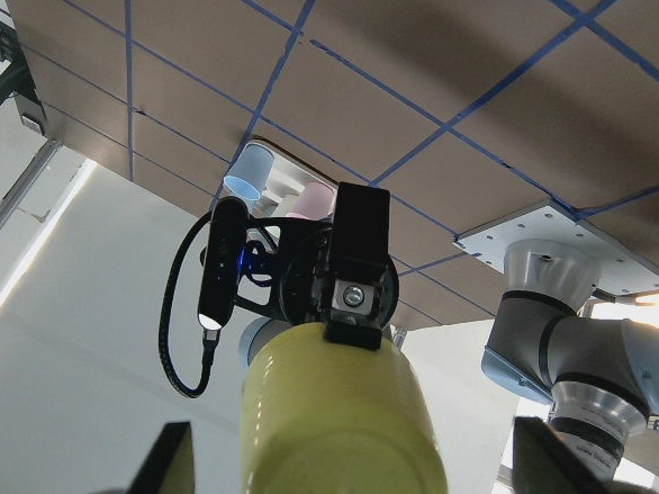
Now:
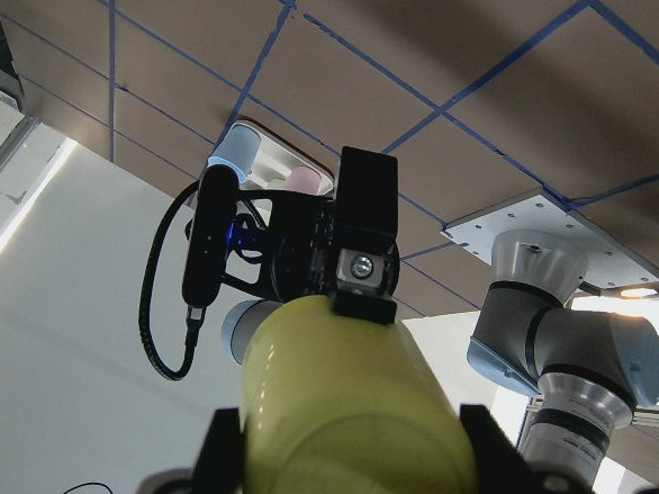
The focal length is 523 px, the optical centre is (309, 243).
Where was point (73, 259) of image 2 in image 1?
[96, 275]
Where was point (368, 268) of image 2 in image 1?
[359, 297]
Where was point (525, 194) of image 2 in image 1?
[534, 205]
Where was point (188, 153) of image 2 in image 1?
[204, 172]
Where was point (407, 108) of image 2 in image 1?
[414, 125]
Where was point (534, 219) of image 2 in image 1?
[544, 229]
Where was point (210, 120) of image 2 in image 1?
[225, 140]
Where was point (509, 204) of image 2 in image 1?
[519, 215]
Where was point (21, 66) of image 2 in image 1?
[43, 93]
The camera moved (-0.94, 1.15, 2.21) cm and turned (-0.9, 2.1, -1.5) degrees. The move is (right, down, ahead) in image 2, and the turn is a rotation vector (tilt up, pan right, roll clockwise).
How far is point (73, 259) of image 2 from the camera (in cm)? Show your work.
In image 1: (96, 275)
Lens distortion: small
Without the rotation = (96, 275) rotated by (0.9, -2.1, 1.5) degrees = (73, 261)
Parallax in y = 261 - 259 = 2 px, too small to triangulate
Estimated depth ≈ 232.7 cm
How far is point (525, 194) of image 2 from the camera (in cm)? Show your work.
In image 1: (534, 205)
Lens distortion: small
Without the rotation = (534, 205) rotated by (0.9, -2.1, 1.5) degrees = (513, 203)
Parallax in x = 513 - 525 = -12 px
Pixels from centre = 513 - 309 = 204 px
Depth = (focal length * move right - pixels from centre * move ahead) / parallax = (523 * (-0.94) - 204 * 2.21) / (-12) = (-491.62 - 450.84) / (-12) = -942.46 / (-12) = 78.5 cm
